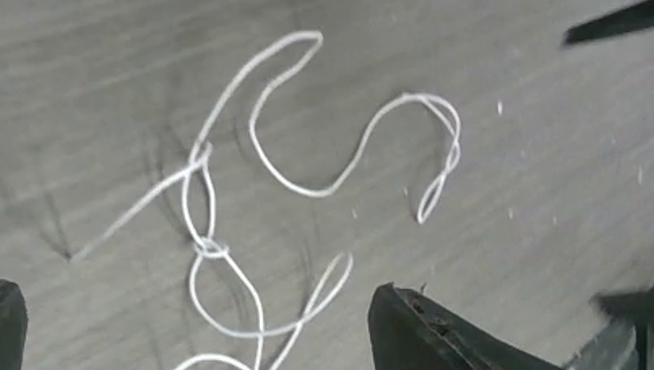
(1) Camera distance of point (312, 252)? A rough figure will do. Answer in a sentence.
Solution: From where the picture was taken, point (312, 252) is about 12 inches away.
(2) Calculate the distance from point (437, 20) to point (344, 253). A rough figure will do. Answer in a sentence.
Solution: Point (437, 20) and point (344, 253) are 5 inches apart.
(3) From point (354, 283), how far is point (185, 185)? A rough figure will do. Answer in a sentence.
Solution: Point (354, 283) and point (185, 185) are 4 inches apart.
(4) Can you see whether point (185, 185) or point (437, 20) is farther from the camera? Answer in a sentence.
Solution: Ranking point (185, 185) and point (437, 20) by depth, the farther comes out as point (437, 20).
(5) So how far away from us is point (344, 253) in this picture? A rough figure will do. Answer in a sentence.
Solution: Point (344, 253) lies at roughly 12 inches from the camera.
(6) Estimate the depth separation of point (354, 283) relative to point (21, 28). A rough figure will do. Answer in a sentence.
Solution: Point (354, 283) sits deeper in the scene than point (21, 28), by 5 inches.
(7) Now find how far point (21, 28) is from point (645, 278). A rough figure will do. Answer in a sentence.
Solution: In the real scene, point (645, 278) and point (21, 28) are separated by 19 inches, point to point.
